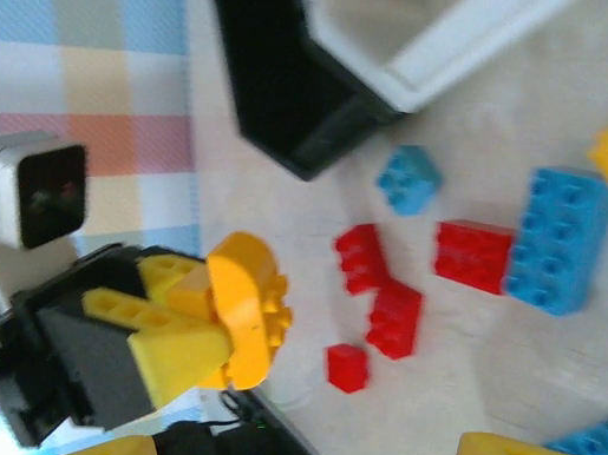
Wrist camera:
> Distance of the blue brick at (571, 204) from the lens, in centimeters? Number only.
19.6
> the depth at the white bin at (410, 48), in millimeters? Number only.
231
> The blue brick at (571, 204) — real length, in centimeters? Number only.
6.3
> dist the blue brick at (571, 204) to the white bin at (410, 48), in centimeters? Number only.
10.9
